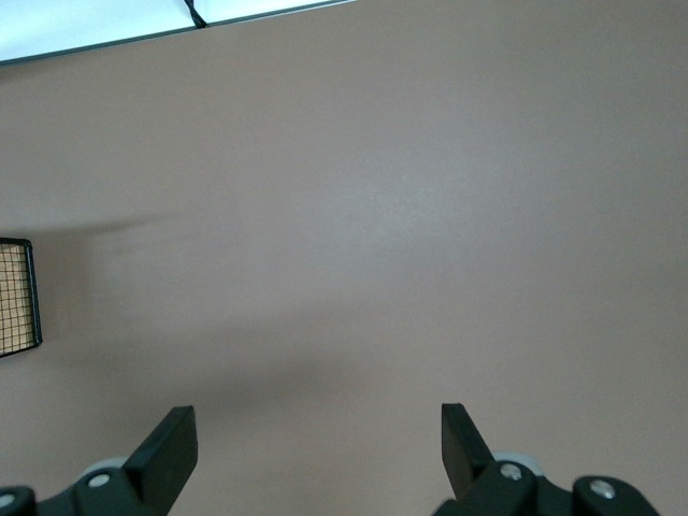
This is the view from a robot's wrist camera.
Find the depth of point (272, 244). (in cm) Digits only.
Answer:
60.7
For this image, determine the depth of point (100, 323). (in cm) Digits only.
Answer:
60.8
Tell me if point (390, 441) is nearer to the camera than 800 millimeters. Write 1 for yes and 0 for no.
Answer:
1
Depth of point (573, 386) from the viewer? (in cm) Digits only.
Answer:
61.1
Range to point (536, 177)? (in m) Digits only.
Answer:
0.605
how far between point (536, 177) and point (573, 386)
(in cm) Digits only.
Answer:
31.3
